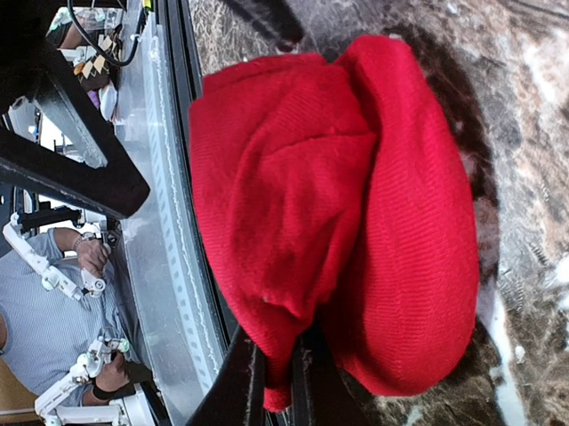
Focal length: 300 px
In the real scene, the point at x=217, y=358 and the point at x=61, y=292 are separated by 0.873 meters, point to point.
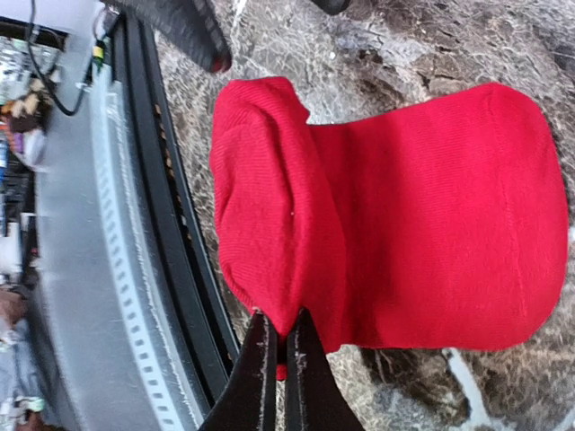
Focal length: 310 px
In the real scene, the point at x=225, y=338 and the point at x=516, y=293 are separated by 0.134 meters, point to point.
